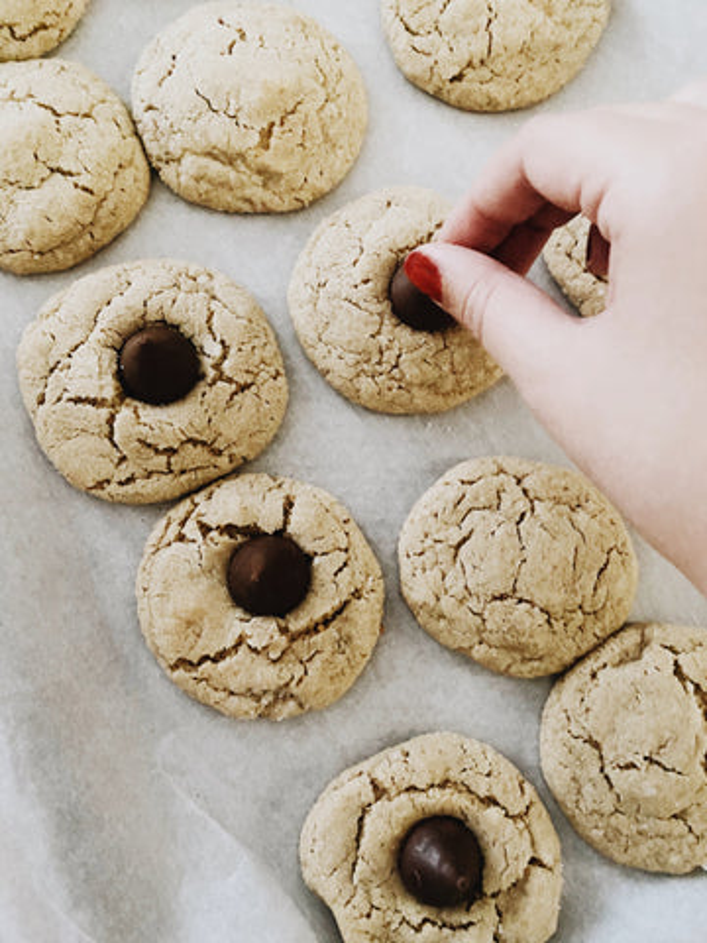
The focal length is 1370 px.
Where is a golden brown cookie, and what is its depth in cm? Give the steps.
Pixel: (260, 598)
Edge pixels: (160, 523), (360, 672)
Size in pixels = sqrt((360 - 160)^2 + (672 - 523)^2) = 249 px
Actual size ≈ 6.5 cm
Distance from the camera = focal length * actual size / size in pixels = 1370 * 6.5 / 249 = 35.8 cm
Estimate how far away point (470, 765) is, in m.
0.35
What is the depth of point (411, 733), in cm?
36.5
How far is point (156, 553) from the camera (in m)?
0.36
